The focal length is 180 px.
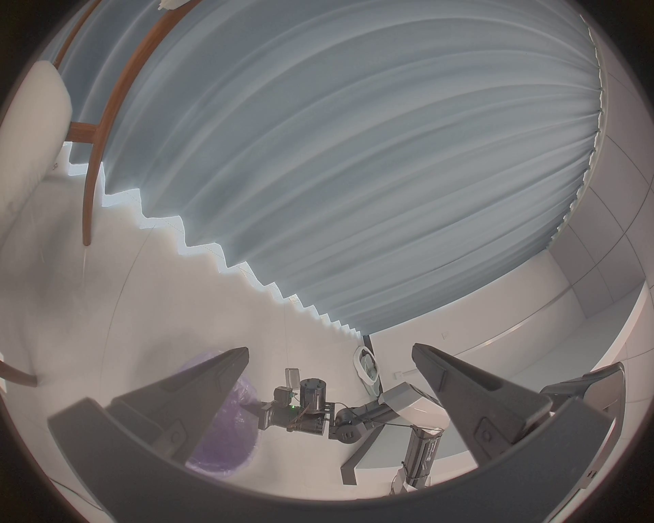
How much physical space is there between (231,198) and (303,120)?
0.308 metres

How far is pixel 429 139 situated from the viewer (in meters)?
0.444

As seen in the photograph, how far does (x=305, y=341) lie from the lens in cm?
106.9

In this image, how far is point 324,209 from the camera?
574mm

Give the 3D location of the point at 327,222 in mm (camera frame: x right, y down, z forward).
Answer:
(7, -156, 692)

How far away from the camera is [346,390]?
1.214 meters

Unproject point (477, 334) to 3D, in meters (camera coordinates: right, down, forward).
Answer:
(1.630, 0.781, 1.458)

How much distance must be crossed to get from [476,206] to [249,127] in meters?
0.973

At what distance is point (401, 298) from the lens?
1361 millimetres

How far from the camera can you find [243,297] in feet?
2.577

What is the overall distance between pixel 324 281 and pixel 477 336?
1.843 meters

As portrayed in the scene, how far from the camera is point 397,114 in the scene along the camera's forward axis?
33.8 centimetres

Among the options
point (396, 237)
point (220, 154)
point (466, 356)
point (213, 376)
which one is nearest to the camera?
point (213, 376)

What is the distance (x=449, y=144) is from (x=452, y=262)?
0.819 m

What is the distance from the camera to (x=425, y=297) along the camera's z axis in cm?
142.6

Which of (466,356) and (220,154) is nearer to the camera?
(220,154)

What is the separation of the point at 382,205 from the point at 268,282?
0.661m

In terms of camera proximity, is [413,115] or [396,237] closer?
[413,115]

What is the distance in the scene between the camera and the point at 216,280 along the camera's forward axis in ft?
2.251

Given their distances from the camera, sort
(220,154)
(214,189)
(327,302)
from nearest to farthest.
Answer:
(220,154), (214,189), (327,302)

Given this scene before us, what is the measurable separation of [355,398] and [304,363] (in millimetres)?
759

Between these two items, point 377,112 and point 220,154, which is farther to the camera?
point 220,154

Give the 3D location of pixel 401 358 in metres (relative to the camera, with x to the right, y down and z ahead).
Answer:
(0.856, 1.095, 1.770)
